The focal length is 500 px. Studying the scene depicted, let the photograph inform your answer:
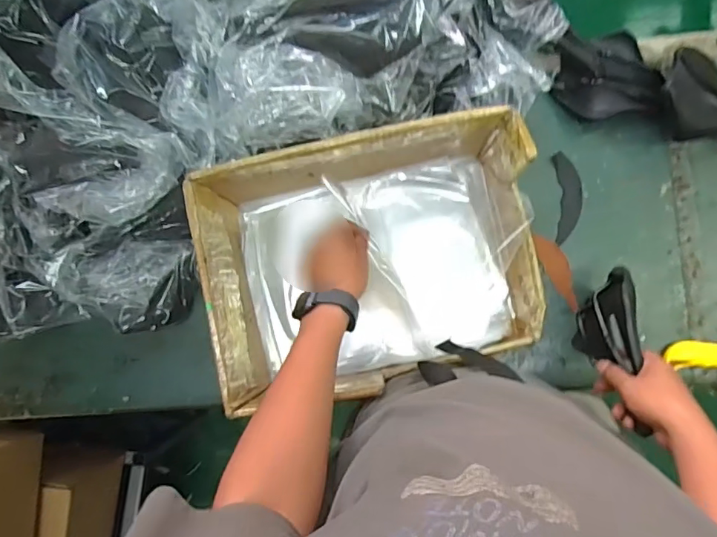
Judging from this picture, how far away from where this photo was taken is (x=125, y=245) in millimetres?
720

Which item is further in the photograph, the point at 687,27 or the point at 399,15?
the point at 687,27

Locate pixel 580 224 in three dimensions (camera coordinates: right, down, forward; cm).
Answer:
(34.3, -6.8, 77.3)

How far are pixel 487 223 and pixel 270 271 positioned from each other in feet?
1.108

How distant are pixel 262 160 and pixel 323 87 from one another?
112mm

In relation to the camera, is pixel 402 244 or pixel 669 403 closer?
pixel 669 403

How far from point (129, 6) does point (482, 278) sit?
1.935 feet

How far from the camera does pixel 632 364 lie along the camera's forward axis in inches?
24.79

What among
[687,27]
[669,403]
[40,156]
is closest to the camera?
[669,403]

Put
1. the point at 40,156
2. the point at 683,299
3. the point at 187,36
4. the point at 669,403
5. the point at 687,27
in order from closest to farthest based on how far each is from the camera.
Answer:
the point at 669,403 < the point at 187,36 < the point at 40,156 < the point at 683,299 < the point at 687,27

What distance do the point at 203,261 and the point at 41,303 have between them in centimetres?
35.7

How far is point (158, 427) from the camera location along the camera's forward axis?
1313 millimetres

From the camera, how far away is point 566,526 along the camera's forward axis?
24.7cm

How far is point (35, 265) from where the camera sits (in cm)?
71.5

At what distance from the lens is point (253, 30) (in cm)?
56.1

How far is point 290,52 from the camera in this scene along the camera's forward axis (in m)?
0.569

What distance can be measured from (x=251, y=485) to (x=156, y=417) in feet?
3.311

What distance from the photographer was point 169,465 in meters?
1.416

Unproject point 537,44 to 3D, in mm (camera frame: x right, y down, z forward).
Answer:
(268, -336, 752)

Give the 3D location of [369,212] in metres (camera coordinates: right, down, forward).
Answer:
(0.017, -0.087, 0.775)

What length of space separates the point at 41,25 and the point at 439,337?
0.650 m

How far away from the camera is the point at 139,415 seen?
1.254m

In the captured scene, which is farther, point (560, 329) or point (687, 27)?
point (687, 27)
